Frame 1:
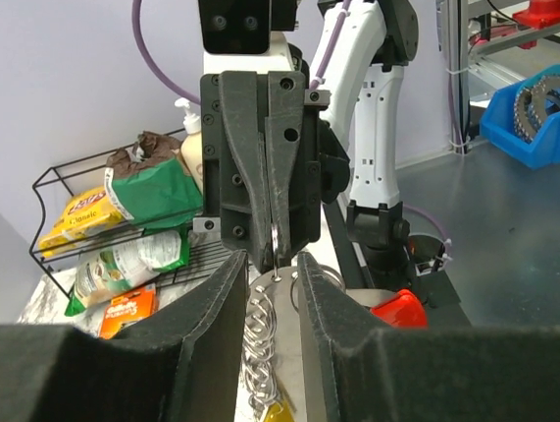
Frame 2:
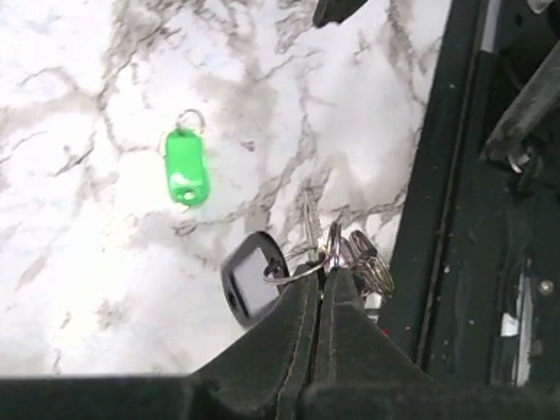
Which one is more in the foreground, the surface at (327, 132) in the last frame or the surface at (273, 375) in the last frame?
The surface at (273, 375) in the last frame.
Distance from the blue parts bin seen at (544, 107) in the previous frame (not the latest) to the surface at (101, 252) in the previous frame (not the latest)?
36.0 inches.
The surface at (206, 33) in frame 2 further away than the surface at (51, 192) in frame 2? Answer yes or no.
Yes.
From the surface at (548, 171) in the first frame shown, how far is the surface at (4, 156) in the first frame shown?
43.3 inches.
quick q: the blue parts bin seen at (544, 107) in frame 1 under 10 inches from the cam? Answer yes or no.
No.
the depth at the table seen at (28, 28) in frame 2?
13.9 inches.
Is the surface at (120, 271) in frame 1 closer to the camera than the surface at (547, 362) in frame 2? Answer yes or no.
No.
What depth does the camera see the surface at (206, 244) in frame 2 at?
12.9 inches.
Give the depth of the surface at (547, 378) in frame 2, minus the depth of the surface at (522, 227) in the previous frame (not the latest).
-11.5 inches.
